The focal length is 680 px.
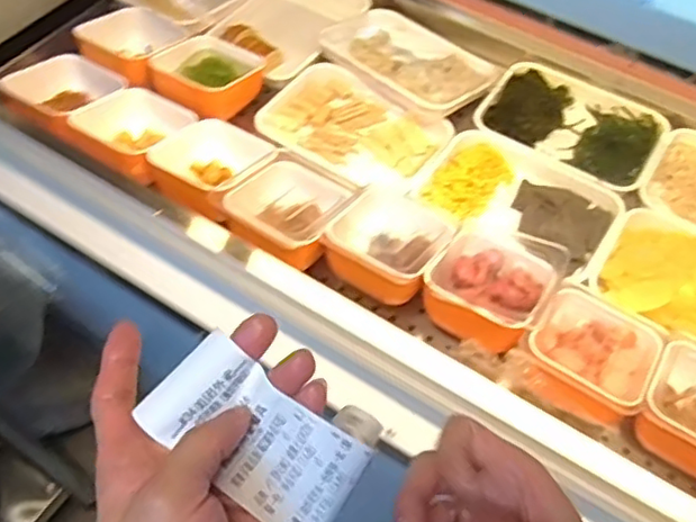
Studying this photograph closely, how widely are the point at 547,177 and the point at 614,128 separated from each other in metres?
0.17

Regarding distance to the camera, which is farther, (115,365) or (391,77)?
(391,77)

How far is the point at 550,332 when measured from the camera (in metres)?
0.89

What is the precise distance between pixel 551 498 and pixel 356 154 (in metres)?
0.85

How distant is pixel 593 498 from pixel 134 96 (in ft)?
2.94

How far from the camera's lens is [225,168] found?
41.46 inches

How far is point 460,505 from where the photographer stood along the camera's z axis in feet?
1.17

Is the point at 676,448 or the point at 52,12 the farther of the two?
the point at 52,12

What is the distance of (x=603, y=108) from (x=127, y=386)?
1064 mm

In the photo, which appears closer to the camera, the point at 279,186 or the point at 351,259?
the point at 351,259

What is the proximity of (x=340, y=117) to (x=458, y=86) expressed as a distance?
0.22 m

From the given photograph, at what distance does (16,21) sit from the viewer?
1.23m

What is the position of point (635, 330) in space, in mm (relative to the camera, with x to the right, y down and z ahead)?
(380, 91, 875)

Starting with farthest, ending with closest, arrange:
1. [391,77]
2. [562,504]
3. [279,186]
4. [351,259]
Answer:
[391,77]
[279,186]
[351,259]
[562,504]

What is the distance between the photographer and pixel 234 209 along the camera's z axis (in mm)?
935

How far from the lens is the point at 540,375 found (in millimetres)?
786

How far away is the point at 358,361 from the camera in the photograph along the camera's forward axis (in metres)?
0.72

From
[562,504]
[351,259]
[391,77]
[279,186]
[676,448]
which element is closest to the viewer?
[562,504]

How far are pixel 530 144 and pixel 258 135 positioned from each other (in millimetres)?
455

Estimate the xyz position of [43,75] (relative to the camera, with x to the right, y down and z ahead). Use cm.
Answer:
(-51.8, -31.5, 118.3)

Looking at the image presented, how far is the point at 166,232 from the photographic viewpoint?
80.6 centimetres

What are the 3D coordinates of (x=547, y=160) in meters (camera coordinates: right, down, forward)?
(0.328, -0.166, 1.100)

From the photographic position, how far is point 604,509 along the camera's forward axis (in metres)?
0.63
